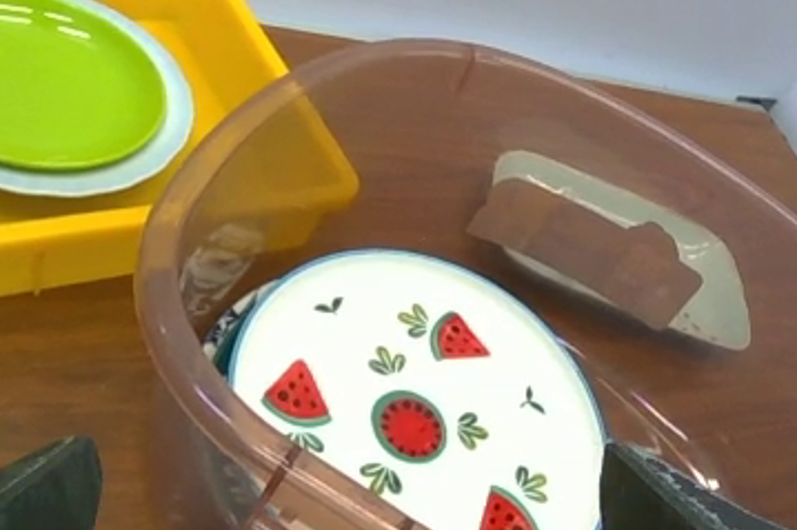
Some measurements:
<question>Teleop check — nudging the hand 60 centimetres forward, would it still be short of the lime plate at <21, 76>? Reply YES or NO.</question>
<answer>NO</answer>
<question>Lateral shift needed to align the end effector with the lime plate at <21, 76>?</question>
<answer>Left by 20.2 centimetres</answer>
<question>fingers to the white plate at <120, 176> how far</question>
<answer>Approximately 37.1 centimetres</answer>
